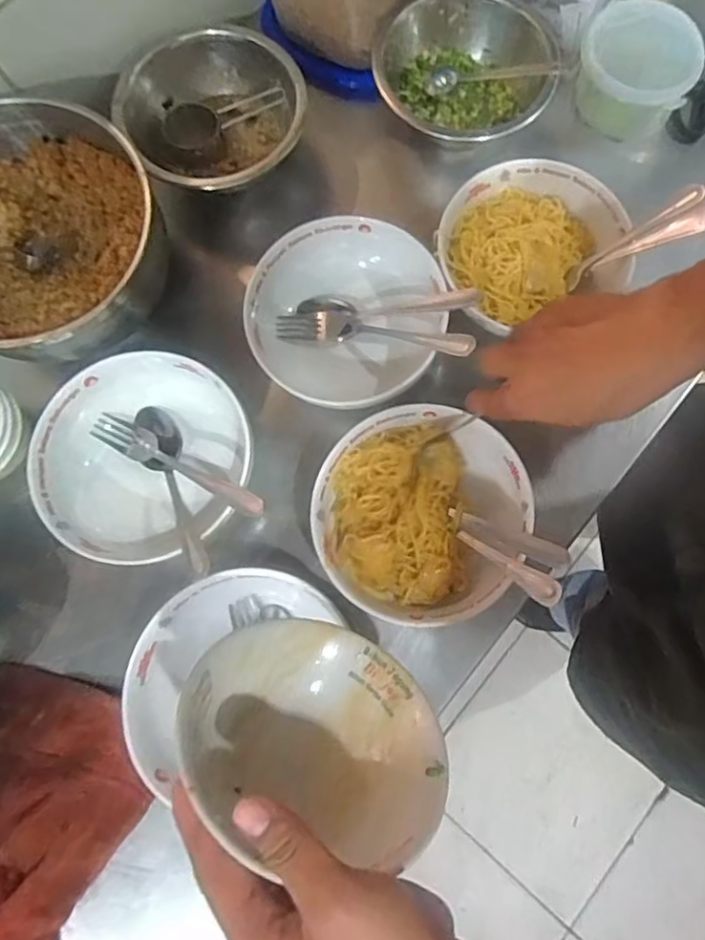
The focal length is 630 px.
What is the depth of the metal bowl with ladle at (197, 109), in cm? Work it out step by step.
Edge pixels: (110, 109), (306, 109)
True span ≈ 18.7 cm
Span in pixels = 306 - 110 = 196 px
Distance = focal length × true span / span in pixels = 630 × 18.7 / 196 = 60.1 cm
